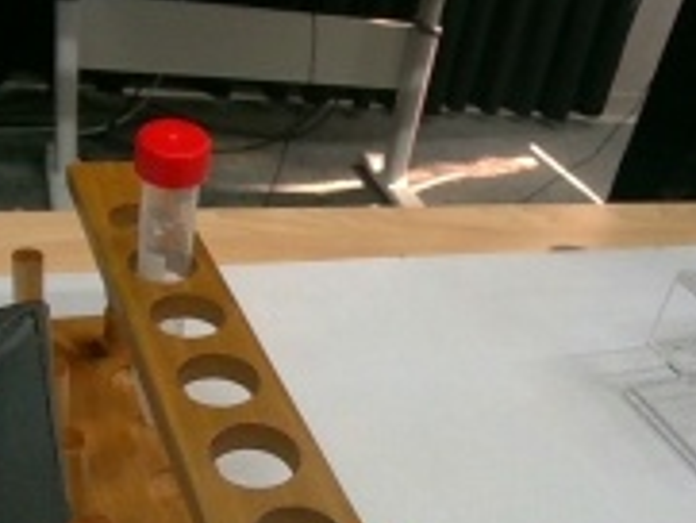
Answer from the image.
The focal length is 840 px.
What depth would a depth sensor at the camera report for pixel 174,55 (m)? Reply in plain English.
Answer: Close to 1.74 meters.
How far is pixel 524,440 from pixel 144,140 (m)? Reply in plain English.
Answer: ~0.22 meters
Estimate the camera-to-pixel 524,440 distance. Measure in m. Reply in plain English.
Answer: 0.36 meters or so.
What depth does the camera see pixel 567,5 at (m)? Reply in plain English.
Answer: Looks like 2.52 meters.
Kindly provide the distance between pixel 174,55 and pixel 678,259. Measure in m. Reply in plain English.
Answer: Approximately 1.38 meters.
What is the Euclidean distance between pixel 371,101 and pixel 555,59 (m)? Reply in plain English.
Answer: That's roughly 0.62 meters.
